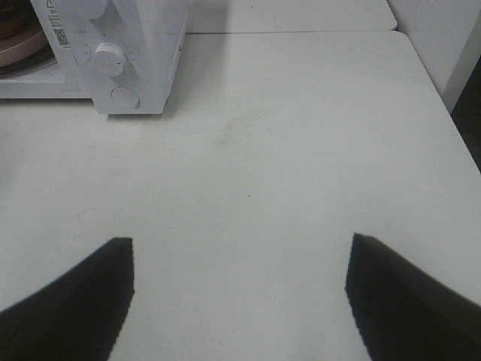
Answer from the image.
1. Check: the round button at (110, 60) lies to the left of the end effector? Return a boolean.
true
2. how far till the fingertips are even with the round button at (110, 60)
Looks like 36 centimetres.
